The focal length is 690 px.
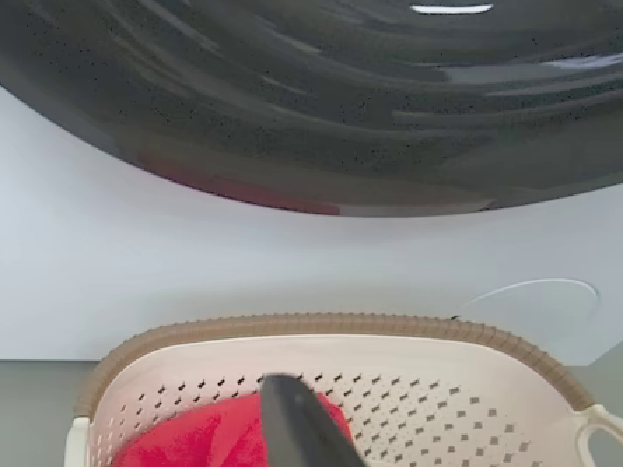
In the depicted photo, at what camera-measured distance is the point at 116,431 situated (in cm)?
37.8

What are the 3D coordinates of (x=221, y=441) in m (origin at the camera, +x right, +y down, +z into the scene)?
(-0.051, 0.123, 0.400)

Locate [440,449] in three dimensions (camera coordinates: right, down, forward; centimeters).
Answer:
(8.7, 14.7, 48.4)

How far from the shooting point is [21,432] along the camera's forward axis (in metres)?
0.444

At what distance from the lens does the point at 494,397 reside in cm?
45.4

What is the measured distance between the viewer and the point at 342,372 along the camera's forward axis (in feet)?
1.422

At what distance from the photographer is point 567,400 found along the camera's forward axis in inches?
16.96

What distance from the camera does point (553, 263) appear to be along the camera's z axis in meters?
0.501

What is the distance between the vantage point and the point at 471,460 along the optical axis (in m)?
0.475

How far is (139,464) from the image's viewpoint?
38.3 centimetres

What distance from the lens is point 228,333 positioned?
0.384 m

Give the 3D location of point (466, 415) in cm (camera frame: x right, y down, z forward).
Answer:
(9.8, 11.8, 46.6)
